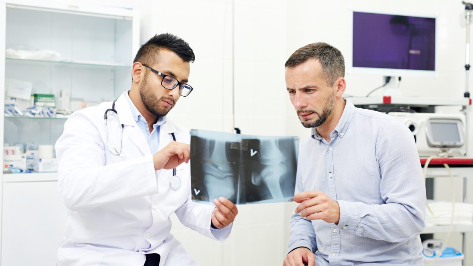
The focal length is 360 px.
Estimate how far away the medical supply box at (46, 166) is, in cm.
220.9
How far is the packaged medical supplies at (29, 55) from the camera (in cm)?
223.4
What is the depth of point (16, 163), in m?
2.119
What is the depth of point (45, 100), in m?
2.297
